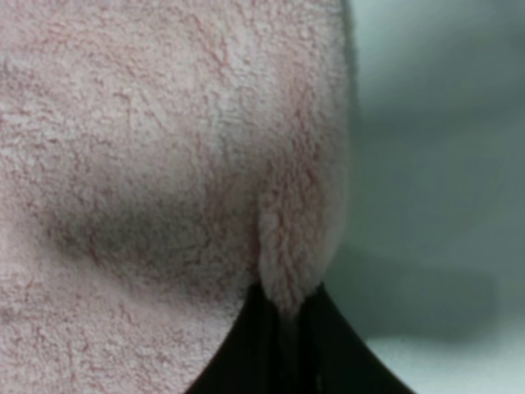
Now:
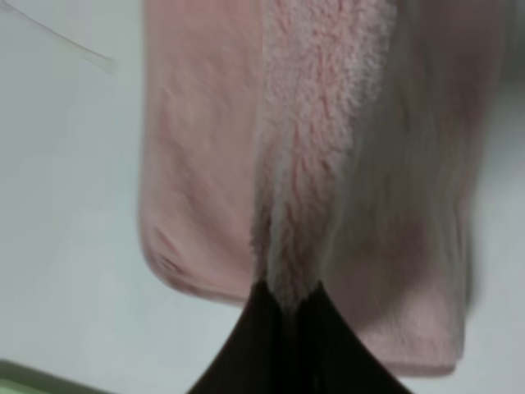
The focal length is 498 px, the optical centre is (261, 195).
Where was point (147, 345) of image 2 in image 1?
out of view
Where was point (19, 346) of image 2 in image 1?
out of view
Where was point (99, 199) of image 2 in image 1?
out of view
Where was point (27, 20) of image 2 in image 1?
out of view
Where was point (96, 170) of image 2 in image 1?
out of view
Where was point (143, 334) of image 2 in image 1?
out of view
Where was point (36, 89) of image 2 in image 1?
out of view
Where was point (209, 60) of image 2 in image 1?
out of view
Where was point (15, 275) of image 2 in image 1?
out of view
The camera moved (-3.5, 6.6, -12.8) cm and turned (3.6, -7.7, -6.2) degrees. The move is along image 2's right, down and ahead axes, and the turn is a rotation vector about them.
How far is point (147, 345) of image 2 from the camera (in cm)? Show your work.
Same point in image 1: out of view, so can't triangulate
Depth ≈ 29.8 cm
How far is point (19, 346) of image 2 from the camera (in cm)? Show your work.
Same point in image 1: out of view, so can't triangulate
Depth ≈ 32.8 cm
